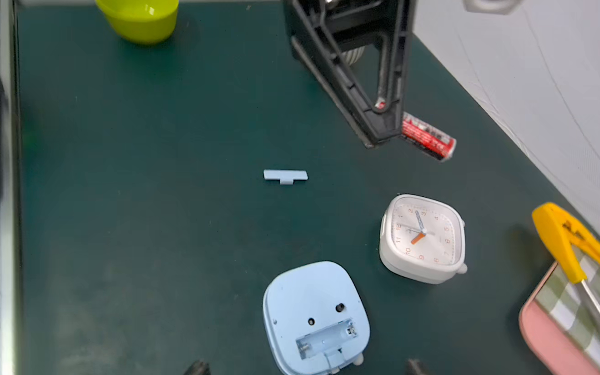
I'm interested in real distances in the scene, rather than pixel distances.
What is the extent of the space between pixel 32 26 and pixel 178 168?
1.136 feet

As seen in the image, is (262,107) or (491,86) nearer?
(262,107)

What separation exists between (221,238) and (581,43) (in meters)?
0.59

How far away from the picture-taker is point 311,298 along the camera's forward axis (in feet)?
0.95

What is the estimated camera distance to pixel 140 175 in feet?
1.23

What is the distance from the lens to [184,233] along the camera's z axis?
13.48 inches

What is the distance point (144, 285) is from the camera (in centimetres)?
30.1

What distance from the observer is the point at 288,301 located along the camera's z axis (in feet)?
0.93

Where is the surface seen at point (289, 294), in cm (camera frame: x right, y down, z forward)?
(-1.0, 9.6, 28.8)

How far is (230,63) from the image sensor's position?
54.0 centimetres

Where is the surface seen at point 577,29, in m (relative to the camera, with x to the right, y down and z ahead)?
(0.419, -0.221, 0.480)

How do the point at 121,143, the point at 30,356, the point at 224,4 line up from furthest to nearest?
the point at 224,4 > the point at 121,143 > the point at 30,356

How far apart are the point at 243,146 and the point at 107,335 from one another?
26.3 cm

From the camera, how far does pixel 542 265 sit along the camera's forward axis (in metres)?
0.43

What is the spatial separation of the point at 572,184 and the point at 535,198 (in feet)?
0.23

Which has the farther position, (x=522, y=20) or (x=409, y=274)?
(x=522, y=20)

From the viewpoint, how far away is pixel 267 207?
1.272 feet

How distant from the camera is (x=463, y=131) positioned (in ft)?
1.90

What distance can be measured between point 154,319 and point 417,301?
0.944 ft

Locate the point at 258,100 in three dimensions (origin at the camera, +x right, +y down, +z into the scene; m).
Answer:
(-0.067, -0.129, 0.501)

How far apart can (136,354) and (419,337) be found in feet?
0.94

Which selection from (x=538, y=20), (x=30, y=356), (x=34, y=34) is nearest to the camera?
(x=30, y=356)
